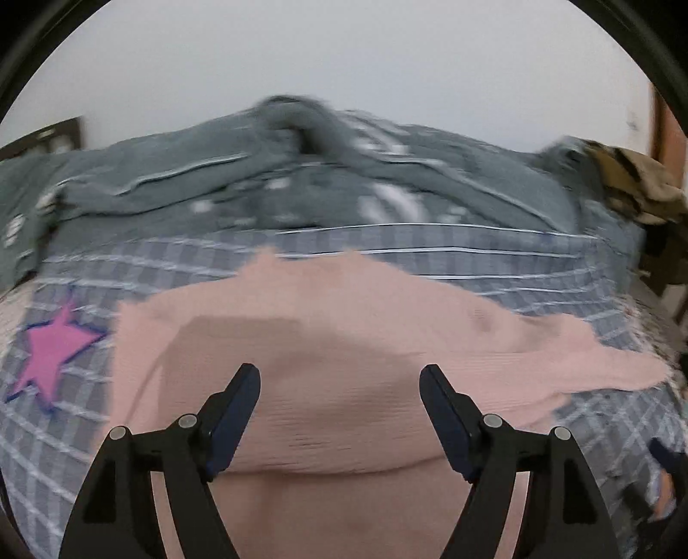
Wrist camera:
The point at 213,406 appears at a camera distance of 79 millimeters.
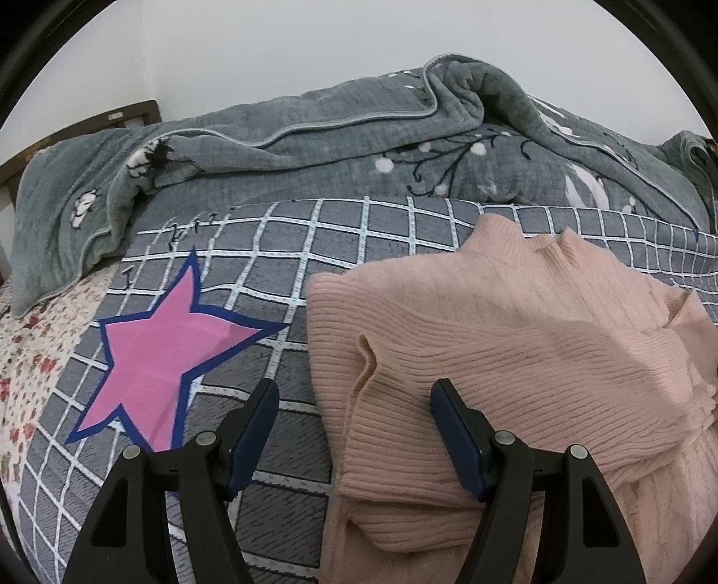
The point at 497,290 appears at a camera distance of 170 millimeters.
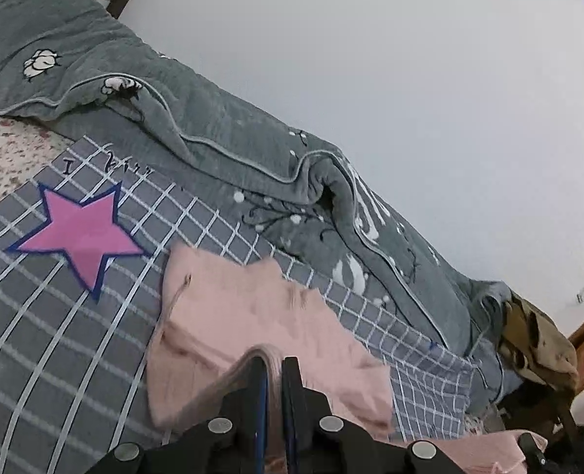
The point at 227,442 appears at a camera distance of 65 millimeters.
